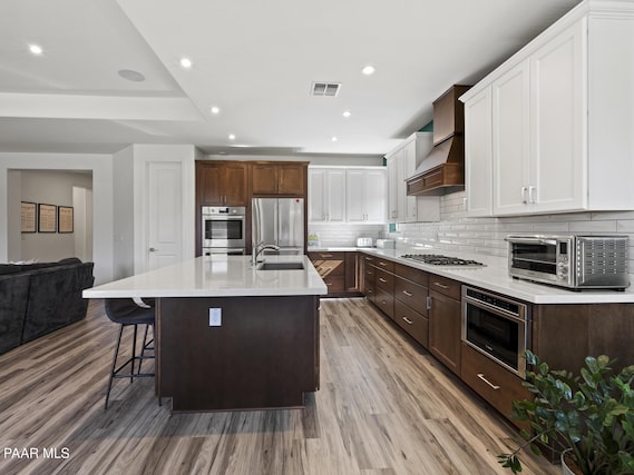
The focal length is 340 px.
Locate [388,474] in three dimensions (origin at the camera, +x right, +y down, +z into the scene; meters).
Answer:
(0.35, 1.18, 1.69)

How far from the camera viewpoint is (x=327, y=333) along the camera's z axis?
13.0 feet

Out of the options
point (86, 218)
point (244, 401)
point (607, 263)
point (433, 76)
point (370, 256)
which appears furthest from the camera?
point (86, 218)

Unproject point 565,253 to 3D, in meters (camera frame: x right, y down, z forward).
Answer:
(1.36, 0.09, 1.87)

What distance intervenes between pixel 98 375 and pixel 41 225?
626cm

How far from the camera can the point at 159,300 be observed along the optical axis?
6.92ft

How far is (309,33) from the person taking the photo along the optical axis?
7.95 feet

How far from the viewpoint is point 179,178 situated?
5.59 metres

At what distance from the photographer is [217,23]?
2.30m

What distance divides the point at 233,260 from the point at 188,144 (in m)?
2.81

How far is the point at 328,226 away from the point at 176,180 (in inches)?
109

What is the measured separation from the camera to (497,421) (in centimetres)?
217

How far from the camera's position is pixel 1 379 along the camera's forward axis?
107 inches

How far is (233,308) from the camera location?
214 cm

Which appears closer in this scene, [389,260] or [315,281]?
[315,281]

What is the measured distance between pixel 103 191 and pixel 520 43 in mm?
6405

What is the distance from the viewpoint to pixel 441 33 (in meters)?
2.43

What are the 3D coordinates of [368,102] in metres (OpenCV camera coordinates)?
(0.57, -1.49, 3.77)

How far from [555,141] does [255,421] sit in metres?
2.53

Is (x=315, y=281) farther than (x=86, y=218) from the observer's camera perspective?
No

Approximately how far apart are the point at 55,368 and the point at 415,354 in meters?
3.26

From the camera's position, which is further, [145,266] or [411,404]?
[145,266]

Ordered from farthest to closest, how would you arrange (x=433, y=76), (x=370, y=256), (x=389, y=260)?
(x=370, y=256), (x=389, y=260), (x=433, y=76)
